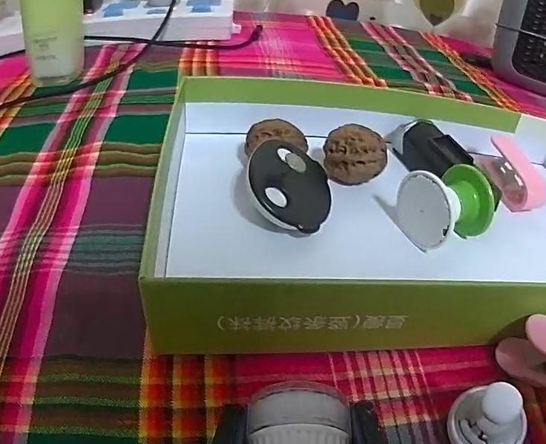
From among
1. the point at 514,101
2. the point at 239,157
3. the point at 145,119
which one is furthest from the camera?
the point at 514,101

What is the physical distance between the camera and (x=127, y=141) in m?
0.24

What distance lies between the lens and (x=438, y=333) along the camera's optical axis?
0.14 meters

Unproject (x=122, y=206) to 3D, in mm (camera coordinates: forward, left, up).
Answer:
(200, 68, 9)

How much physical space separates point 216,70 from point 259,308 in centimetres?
24.4

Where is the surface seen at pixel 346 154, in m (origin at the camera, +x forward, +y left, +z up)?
(0.211, -0.034, 0.032)

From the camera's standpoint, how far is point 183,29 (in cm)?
38.7

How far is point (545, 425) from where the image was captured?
5.09 inches

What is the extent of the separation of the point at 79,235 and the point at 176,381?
8.4 centimetres

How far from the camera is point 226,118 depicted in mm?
245

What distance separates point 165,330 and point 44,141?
6.75 inches

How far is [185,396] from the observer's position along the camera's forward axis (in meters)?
0.13

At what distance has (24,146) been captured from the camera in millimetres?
238

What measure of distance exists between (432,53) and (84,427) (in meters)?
0.47

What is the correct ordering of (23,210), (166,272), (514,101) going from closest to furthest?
(166,272)
(23,210)
(514,101)

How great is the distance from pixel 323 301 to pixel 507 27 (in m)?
0.41

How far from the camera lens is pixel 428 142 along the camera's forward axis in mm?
228

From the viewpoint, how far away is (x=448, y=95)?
1.143 ft

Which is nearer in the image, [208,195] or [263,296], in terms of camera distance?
[263,296]

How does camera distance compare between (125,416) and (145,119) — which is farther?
(145,119)

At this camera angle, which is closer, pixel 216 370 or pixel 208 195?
pixel 216 370

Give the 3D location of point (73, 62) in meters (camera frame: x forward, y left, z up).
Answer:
(0.307, 0.149, 0.124)

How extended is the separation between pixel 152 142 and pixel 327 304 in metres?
0.16
